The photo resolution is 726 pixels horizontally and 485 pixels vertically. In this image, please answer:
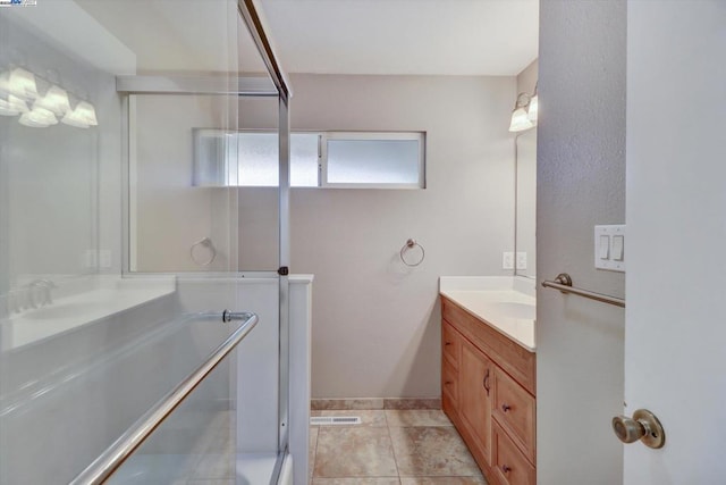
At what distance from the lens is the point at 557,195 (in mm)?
1045

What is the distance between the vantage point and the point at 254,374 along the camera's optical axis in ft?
4.90

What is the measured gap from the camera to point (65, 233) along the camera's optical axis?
808 mm

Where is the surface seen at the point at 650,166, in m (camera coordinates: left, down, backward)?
(-0.50, -0.13, -0.52)

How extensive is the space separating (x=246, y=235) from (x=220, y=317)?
1331 mm

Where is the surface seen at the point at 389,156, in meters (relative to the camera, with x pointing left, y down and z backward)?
(-0.21, -0.68, -2.38)

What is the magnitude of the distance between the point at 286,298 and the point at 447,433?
4.77 ft

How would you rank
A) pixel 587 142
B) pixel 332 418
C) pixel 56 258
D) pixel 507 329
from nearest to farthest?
1. pixel 56 258
2. pixel 587 142
3. pixel 507 329
4. pixel 332 418

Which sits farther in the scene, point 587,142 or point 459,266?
point 459,266

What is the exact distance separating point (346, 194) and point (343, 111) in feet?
2.07

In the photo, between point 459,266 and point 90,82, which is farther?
point 459,266

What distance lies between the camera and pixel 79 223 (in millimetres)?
871

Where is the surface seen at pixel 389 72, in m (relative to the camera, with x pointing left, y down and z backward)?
(-0.20, -1.27, -2.25)

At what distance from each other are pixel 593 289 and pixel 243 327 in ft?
3.52

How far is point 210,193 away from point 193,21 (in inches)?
22.5

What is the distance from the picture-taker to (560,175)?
3.37ft

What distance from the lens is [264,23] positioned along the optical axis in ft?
3.71

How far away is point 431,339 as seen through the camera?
2316 mm

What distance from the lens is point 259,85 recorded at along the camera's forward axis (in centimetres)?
155

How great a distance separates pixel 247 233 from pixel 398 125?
4.64ft

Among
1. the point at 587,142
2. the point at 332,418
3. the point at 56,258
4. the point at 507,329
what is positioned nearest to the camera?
the point at 56,258

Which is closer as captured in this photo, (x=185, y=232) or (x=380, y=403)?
(x=185, y=232)

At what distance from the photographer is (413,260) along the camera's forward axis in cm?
232
